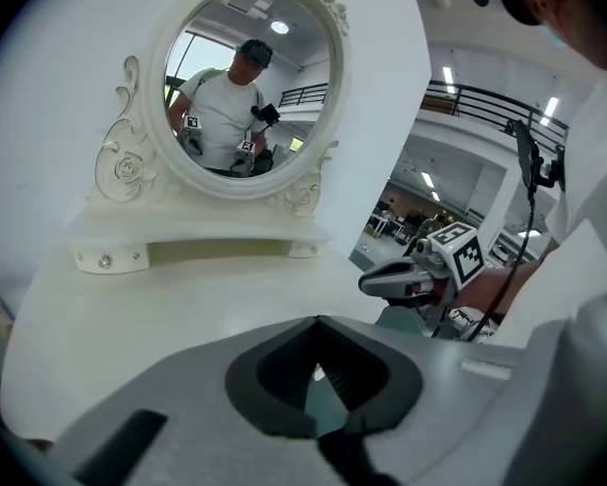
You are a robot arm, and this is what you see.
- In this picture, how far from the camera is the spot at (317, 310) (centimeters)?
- Roughly 40.5 cm
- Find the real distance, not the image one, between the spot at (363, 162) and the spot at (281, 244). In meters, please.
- Roughly 0.549 m
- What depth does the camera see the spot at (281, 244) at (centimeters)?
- Roughly 57.0 cm
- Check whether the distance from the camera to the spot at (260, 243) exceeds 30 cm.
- Yep
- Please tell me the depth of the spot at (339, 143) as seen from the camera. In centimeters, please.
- Roughly 54.7 cm
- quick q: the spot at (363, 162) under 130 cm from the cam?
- Yep
